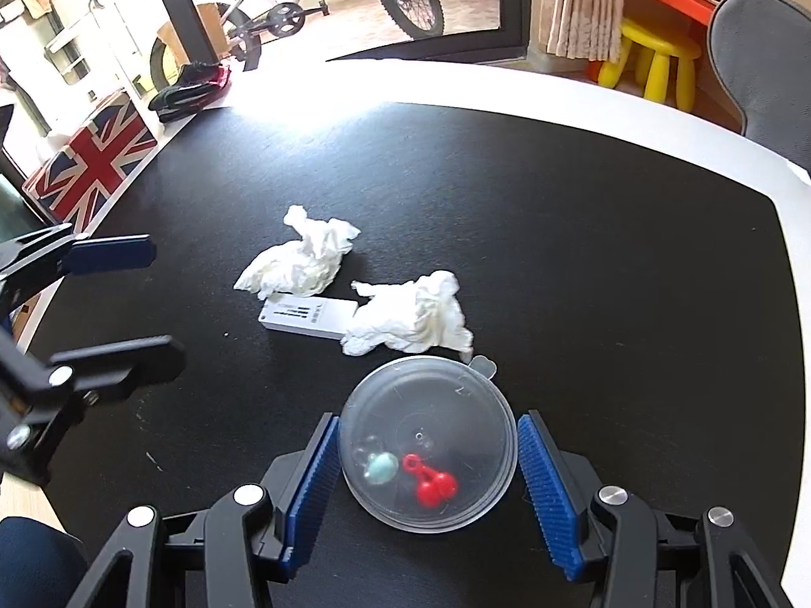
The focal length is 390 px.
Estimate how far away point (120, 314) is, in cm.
23.7
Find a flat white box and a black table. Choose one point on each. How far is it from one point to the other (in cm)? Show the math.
Flat white box: at (306, 316), depth ≈ 19.9 cm
Black table: at (616, 246), depth ≈ 20.9 cm
Offset across the image ≈ 18.3 cm
Depth offset = 20.9 - 19.9 = 1.0 cm
Straight-line distance = sqrt(offset across the image^2 + depth offset^2) = sqrt(18.3^2 + 1.0^2) = 18.3 cm
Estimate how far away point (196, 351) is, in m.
0.210
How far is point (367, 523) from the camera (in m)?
0.156
